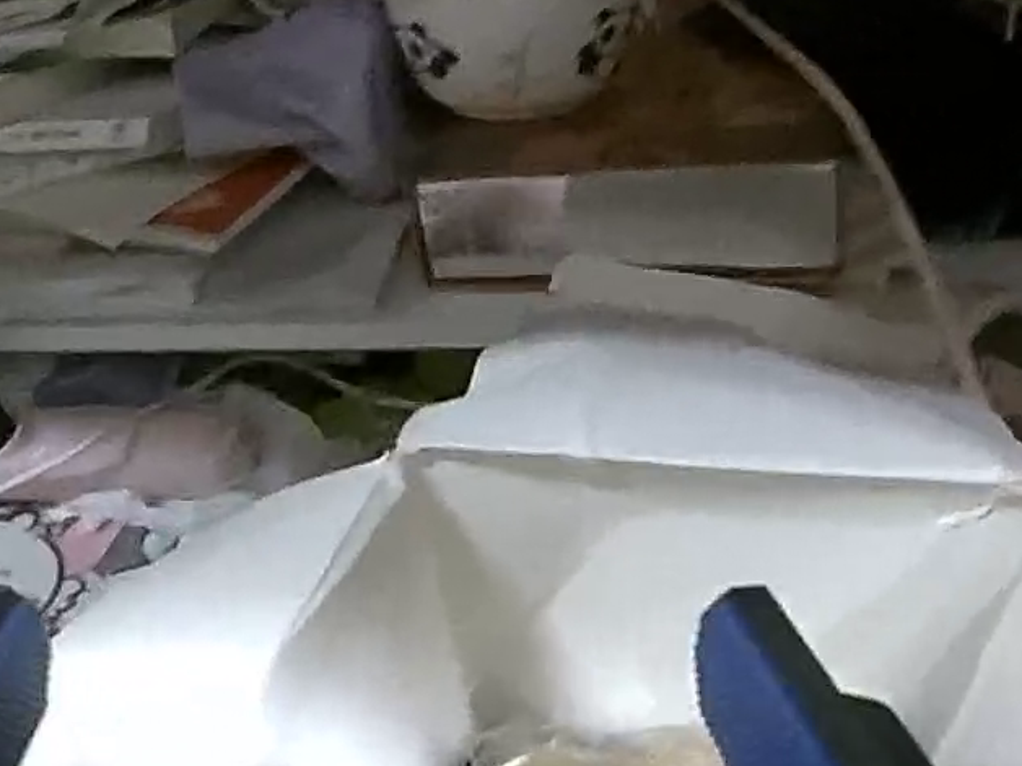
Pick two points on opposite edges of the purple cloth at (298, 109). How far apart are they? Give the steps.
Real size: about 9.9 cm
Opposite edges: (181, 134), (407, 86)
Size in pixels = sqrt((407 - 181)^2 + (134 - 86)^2) = 231 px
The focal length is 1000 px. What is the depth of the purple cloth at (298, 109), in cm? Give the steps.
Depth = focal length * real size / size in pixels = 1000 * 9.9 / 231 = 42.9 cm
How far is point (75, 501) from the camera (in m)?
0.411
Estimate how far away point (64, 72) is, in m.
0.470
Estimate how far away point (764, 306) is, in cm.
32.9
